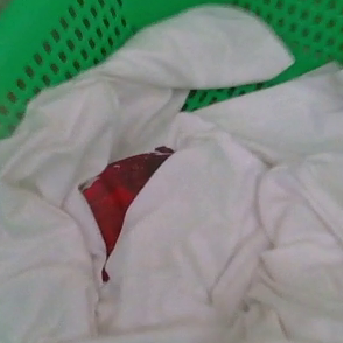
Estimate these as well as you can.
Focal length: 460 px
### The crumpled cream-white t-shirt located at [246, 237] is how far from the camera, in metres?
0.229m

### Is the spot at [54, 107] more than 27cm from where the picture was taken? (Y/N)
N

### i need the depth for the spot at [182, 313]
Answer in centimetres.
20.2cm

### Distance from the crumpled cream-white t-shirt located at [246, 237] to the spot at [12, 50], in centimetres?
14.0cm

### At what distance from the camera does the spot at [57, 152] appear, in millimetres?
200mm

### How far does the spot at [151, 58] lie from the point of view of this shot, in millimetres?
243mm

